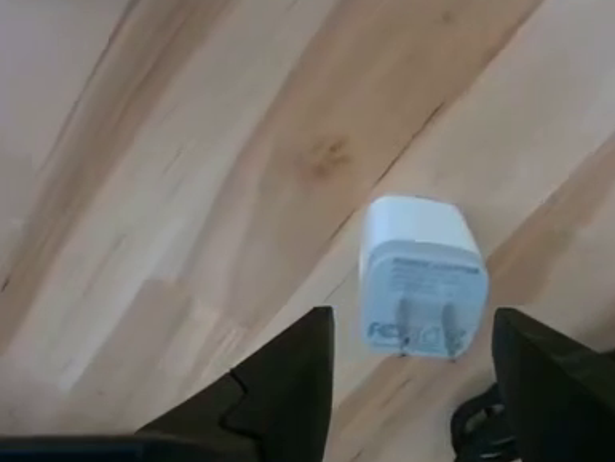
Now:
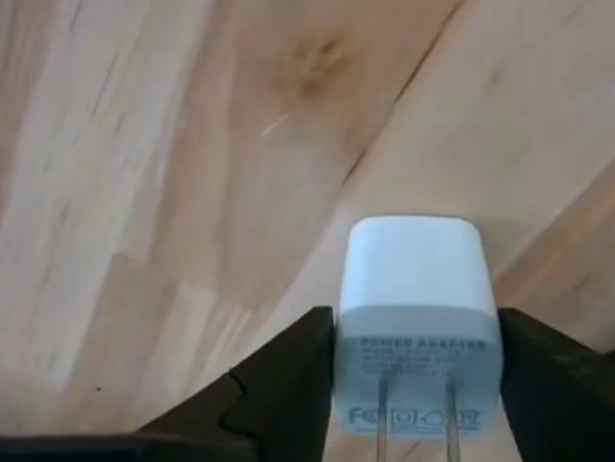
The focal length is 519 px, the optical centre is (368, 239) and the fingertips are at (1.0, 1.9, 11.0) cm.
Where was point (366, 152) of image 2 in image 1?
[357, 209]
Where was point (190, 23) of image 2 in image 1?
[246, 123]
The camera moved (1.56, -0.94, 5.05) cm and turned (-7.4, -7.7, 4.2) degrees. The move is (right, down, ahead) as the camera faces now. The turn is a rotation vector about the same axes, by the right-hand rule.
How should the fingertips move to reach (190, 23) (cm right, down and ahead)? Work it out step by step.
In image 1: (246, 123)
Lens distortion: small
Corrected for the turn = (246, 123) rotated by (7.4, 7.7, -4.2) degrees = (304, 61)
Shift in x = 304 - 190 = 114 px
Pixels from centre = 304 - 368 = -64 px
Depth = (focal length * move right - pixels from centre * move ahead) / shift = (519 * 1.56 - (-64) * 5.05) / 114 = (809.64 - (-323.2)) / 114 = 1132.84 / 114 = 9.9 cm
Right of the camera = (x - centre x) * depth / focal length = (190 - 368) * 9.9 / 519 = -3.4 cm
Down from the camera = (y - centre y) * depth / focal length = (23 - 239) * 9.9 / 519 = -4.1 cm
From the fingertips = (right, down, depth) - fingertips = (-3.4, -4.1, 9.9) - (1.0, 1.9, 11.0) = (-4.4, -6.0, -1.1) cm
Is that point where the fingertips would close? no
